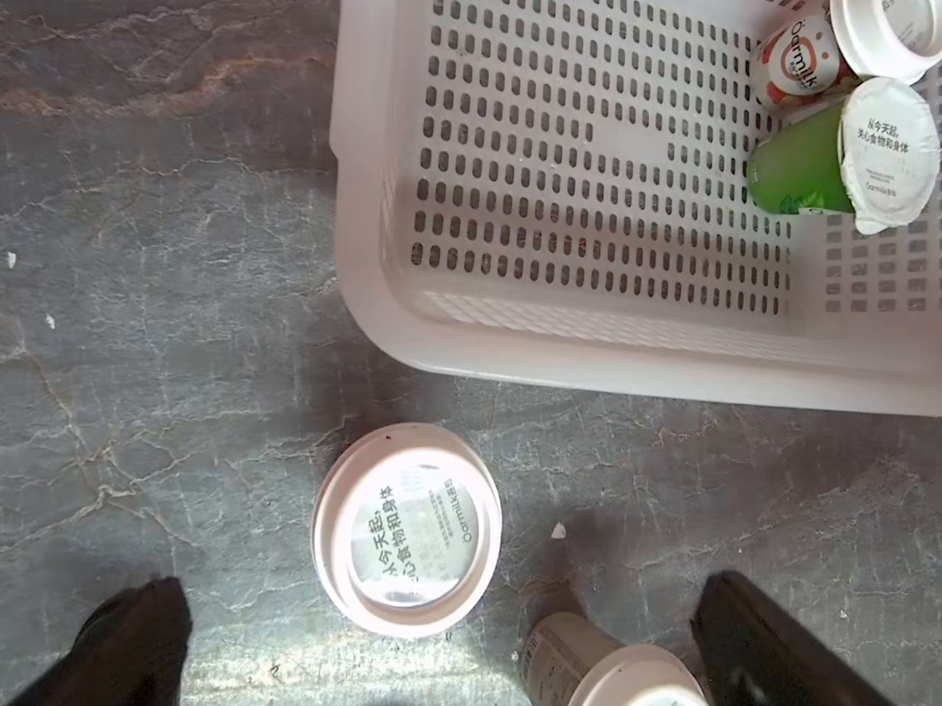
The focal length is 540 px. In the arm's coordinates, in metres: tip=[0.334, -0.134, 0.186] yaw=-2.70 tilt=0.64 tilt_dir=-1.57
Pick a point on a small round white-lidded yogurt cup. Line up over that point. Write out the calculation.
Small round white-lidded yogurt cup: at (410, 505)
Where the gripper would land: (360, 480)
Error right in the picture ≈ 0.021 m
Error up in the picture ≈ -0.013 m
Picture right, in the arm's axes = (cos(yaw), sin(yaw)) = (cos(-2.70), sin(-2.70)) = (-0.904, -0.427)
Picture up, in the arm's axes = (-sin(yaw), cos(yaw)) = (0.427, -0.904)
Move = error right * picture right + error up * picture up = 0.021 * (-0.904, -0.427) + (-0.013) * (0.427, -0.904) = (-0.025, 0.003) m
New position = tip + move = (0.334, -0.134) + (-0.025, 0.003) = (0.309, -0.131) m
Distance to move = sqrt((-0.025)^2 + 0.003^2) = 0.025 m
Lined up already (within 0.02 m)? 0.025 >= 0.02, so no
